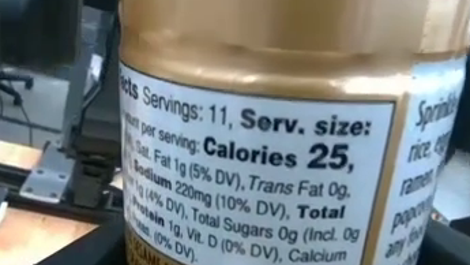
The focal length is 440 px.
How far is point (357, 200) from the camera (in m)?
0.062
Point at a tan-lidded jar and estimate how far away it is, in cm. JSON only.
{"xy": [301, 6], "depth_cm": 5.3}
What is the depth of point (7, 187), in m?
0.557
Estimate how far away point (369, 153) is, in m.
0.060
